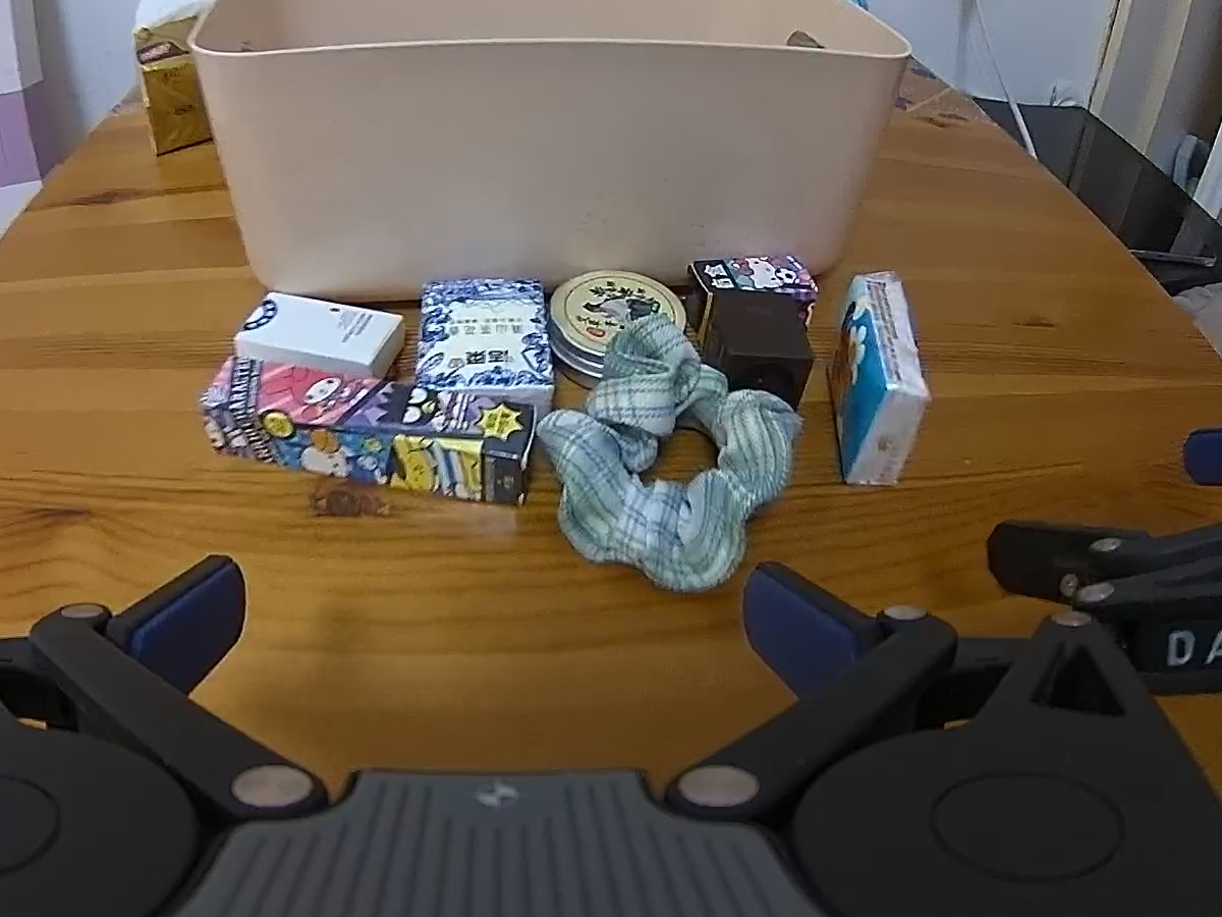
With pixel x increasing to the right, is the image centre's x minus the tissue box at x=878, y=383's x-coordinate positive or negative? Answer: negative
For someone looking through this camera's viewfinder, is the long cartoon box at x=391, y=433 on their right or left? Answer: left
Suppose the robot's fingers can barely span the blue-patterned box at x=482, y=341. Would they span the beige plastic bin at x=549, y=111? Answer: no
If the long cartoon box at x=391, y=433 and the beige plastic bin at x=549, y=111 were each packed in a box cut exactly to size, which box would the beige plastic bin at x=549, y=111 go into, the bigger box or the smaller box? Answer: the bigger box
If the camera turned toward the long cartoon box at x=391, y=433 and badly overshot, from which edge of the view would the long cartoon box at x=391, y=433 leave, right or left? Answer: right
